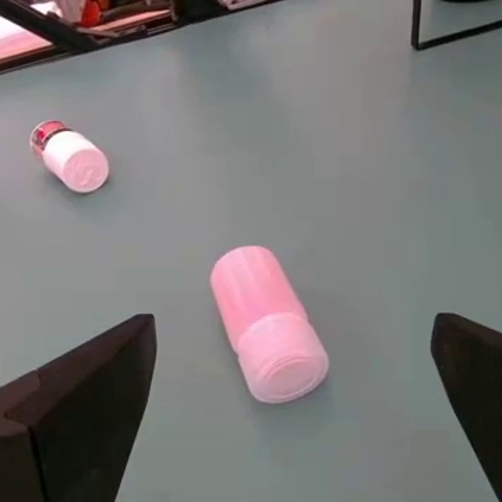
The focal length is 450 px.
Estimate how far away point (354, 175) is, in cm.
27.9
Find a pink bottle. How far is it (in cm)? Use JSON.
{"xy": [283, 360], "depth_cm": 16.3}
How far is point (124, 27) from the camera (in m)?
0.539
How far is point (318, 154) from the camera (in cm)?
30.3
